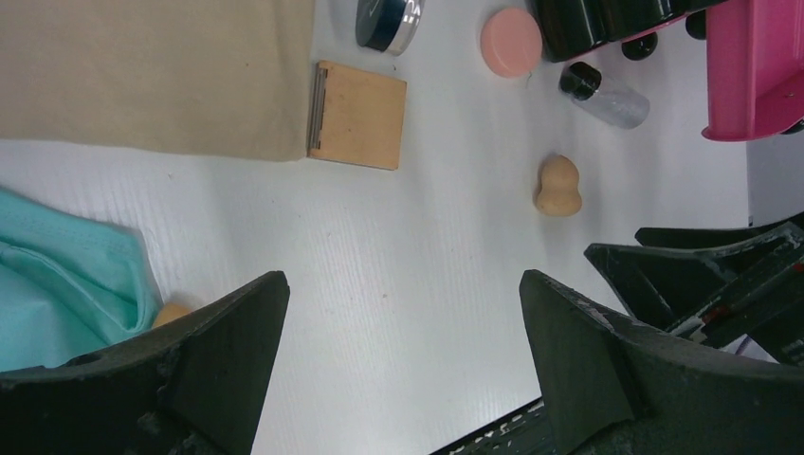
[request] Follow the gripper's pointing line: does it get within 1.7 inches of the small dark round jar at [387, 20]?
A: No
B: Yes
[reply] B
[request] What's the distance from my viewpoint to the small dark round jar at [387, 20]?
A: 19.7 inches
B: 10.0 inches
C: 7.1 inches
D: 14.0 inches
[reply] B
